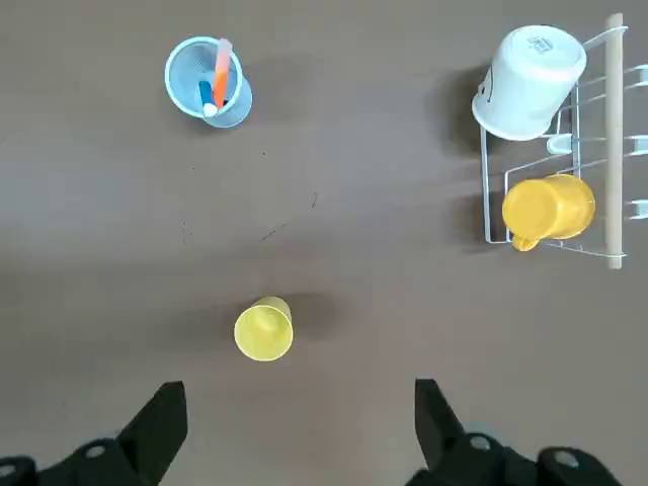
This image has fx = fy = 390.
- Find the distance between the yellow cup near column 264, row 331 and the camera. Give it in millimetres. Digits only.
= 568
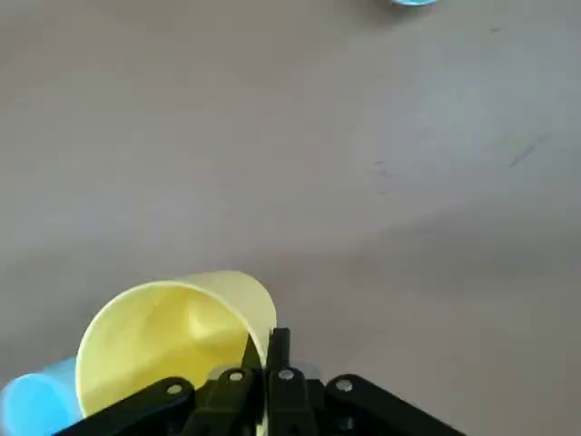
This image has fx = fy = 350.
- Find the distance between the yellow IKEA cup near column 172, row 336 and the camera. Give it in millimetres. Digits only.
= 185
